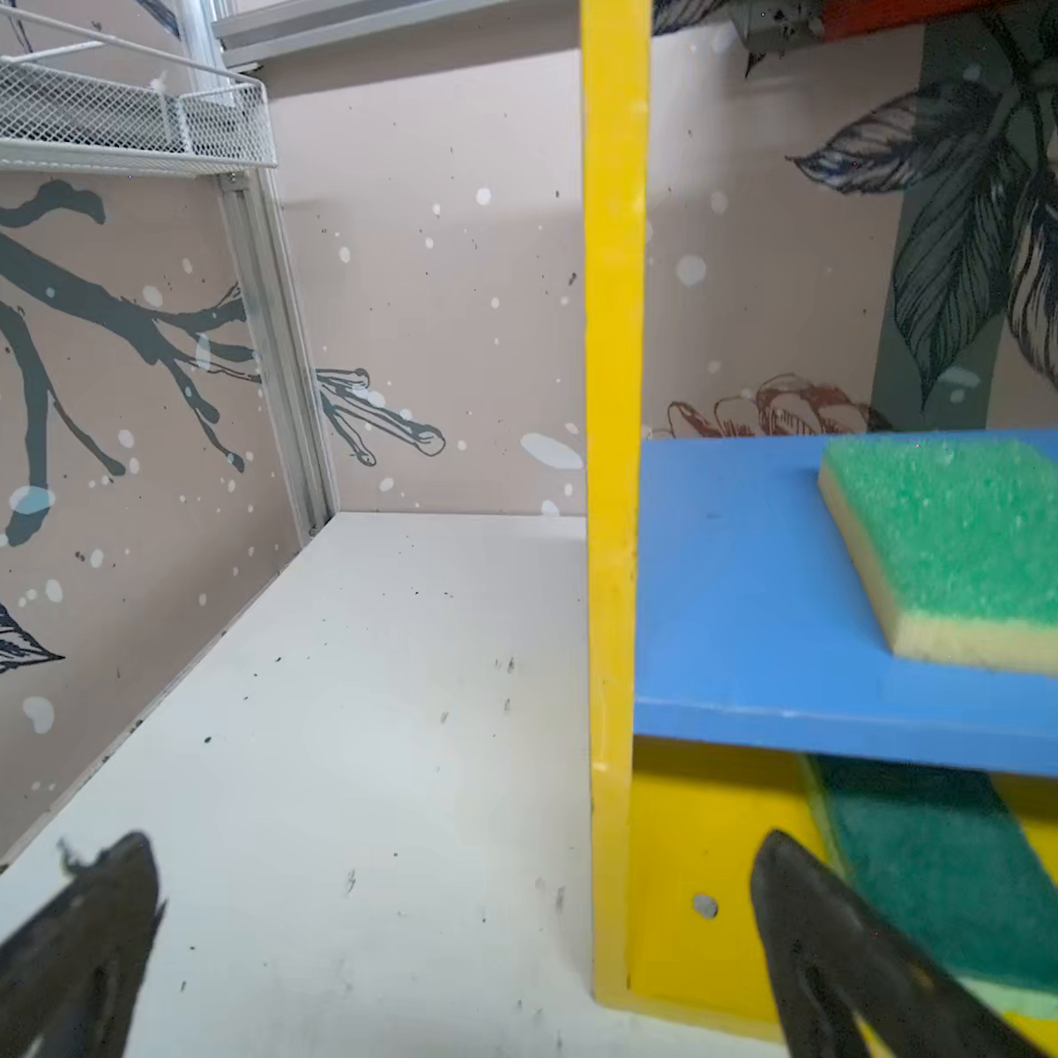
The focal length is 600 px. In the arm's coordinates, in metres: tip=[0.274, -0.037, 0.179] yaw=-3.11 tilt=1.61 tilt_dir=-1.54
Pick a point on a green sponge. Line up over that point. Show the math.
Green sponge: at (1009, 575)
Spot straight below the gripper: below the picture
Offset right in the picture ≈ 0.153 m
Offset up in the picture ≈ 0.075 m
Picture right, in the arm's axes = (cos(yaw), sin(yaw)) = (cos(-3.11), sin(-3.11)) = (-1.000, -0.032)
Picture up, in the arm's axes = (-sin(yaw), cos(yaw)) = (0.032, -1.000)
Move = offset right × picture right + offset up × picture up = 0.153 × (-1.000, -0.032) + 0.075 × (0.032, -1.000) = (-0.151, -0.080) m
New position = tip + move = (0.274, -0.037) + (-0.151, -0.080) = (0.123, -0.117) m
Length of the move = √((-0.151)² + (-0.080)²) = 0.171 m
Already lined up (within 0.02 m)? 0.171 ≥ 0.02, so no
